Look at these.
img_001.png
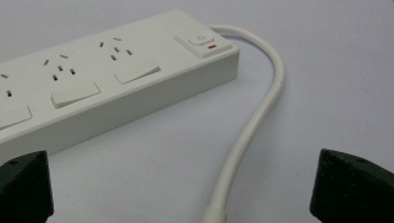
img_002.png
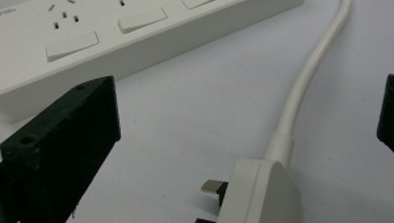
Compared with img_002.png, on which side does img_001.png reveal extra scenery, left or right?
right

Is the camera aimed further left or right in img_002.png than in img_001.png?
left

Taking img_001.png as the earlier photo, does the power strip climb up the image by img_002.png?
yes

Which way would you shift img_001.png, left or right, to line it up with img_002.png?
right

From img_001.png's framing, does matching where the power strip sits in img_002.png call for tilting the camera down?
yes

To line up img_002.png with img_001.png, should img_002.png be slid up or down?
down

